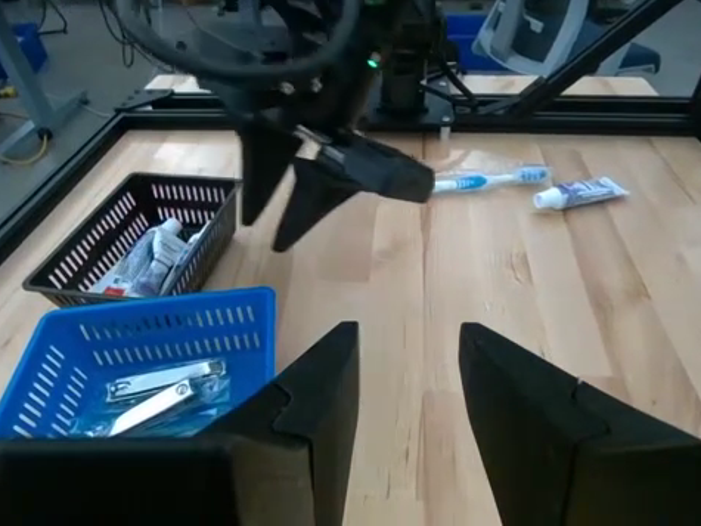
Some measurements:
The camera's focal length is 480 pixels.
To be in the horizontal centre of the wrist-camera image, the toothbrush at pixel <530, 173> would need to be nudged to the left.
Against the toothbrush at pixel <530, 173>, in depth from the camera, the blue bin at pixel <104, 342> is closer.
Relative to the black basket at pixel <195, 200>, the blue bin at pixel <104, 342> is, in the camera's directions, 2.2 cm left, 11.4 cm down and 11.6 cm back.
In image terms, the vertical direction the toothbrush at pixel <530, 173> must move to reach the blue bin at pixel <104, 342> is down.
